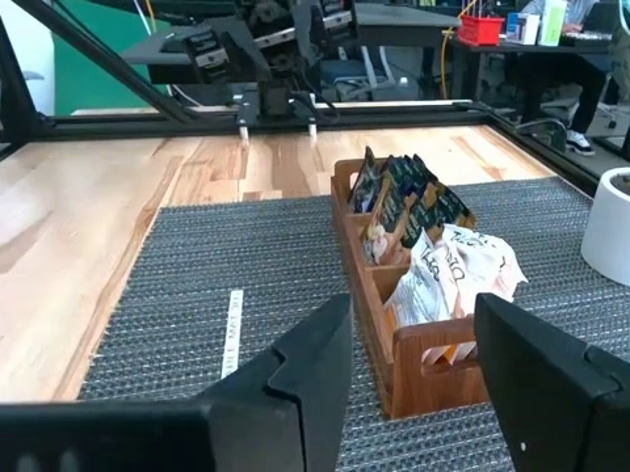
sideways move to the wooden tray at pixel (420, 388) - 12 millimeters right
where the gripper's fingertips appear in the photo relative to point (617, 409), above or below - Above
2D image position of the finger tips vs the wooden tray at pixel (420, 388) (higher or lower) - Higher
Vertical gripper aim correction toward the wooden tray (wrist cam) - Down
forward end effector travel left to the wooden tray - 95 millimeters
